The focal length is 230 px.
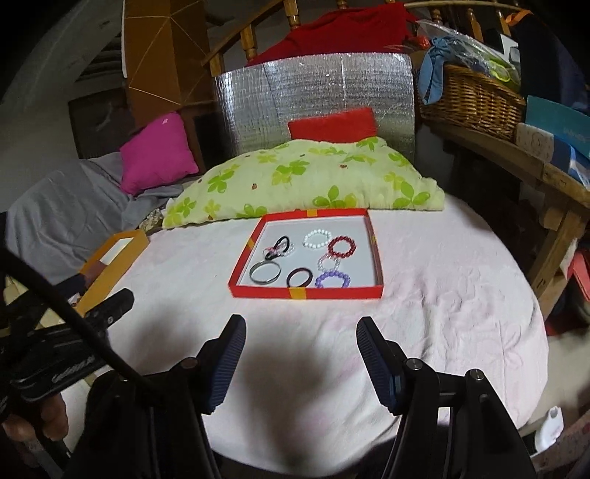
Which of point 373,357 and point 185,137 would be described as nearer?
point 373,357

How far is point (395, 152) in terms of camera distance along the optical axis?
0.707 metres

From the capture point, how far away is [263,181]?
62.0cm

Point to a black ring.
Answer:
(301, 277)

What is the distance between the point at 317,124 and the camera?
3.062ft

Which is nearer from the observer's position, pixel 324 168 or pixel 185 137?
pixel 324 168

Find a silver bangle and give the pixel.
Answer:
(264, 272)

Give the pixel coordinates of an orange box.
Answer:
(110,257)

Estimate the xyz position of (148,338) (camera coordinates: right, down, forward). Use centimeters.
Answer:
(-29.0, 15.3, 34.7)

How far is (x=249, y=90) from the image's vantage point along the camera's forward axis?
0.907 m

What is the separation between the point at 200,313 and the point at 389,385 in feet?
1.266

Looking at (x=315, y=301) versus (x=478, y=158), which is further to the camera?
(x=478, y=158)

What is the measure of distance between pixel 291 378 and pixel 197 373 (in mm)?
236

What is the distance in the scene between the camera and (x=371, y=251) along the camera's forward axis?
1.473 feet

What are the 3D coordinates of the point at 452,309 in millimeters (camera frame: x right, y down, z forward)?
(254, 83, 307)

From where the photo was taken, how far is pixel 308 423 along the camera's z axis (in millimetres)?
224

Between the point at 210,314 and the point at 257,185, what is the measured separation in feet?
1.296

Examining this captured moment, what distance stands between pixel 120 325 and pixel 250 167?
577mm

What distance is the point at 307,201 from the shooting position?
596 mm

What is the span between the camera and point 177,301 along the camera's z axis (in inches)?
16.32
